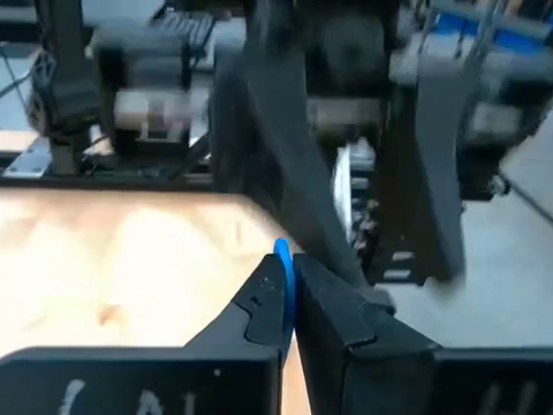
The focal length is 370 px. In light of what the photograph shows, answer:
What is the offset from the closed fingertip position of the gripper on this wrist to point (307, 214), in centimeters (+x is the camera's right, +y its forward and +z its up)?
(0.6, 0.7, 1.8)

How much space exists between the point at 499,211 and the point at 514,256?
450 millimetres

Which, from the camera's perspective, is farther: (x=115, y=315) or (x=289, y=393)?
(x=115, y=315)

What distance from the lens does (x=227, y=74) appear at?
13.7cm

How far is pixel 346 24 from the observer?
0.154 m

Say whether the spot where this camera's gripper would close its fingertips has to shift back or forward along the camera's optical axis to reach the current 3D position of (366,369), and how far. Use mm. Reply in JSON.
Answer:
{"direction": "back", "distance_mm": 58}

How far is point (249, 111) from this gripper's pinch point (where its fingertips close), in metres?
0.062

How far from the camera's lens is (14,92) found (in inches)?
119.29

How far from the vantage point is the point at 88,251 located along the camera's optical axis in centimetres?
42.2

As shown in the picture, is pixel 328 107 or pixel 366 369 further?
pixel 328 107

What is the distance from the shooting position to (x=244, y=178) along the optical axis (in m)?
0.147

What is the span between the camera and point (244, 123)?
0.455 ft

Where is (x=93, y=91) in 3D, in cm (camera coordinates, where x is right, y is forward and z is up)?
(-23.9, 47.3, 15.2)

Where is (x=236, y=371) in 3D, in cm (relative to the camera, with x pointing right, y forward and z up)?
(-0.4, 3.5, -1.5)

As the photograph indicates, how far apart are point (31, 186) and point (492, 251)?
6.935 feet

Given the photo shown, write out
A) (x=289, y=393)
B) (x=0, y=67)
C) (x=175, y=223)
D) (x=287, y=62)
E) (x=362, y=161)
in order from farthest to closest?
(x=0, y=67) > (x=362, y=161) > (x=175, y=223) > (x=289, y=393) > (x=287, y=62)

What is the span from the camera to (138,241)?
44.8 cm

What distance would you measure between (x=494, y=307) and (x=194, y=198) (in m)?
1.615

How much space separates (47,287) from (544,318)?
191.3cm

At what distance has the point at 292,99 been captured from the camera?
136 millimetres

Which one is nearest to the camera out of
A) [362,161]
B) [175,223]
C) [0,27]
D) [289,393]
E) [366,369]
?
[366,369]

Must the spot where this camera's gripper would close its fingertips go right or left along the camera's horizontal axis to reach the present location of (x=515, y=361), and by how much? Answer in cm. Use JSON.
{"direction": "right", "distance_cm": 1.9}

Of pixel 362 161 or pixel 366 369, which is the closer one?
pixel 366 369

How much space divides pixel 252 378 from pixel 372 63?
0.492ft

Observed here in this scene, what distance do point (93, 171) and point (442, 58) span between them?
50.4cm

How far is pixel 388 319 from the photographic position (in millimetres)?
68

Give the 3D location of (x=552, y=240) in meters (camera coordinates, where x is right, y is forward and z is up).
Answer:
(1.526, 2.148, -0.183)
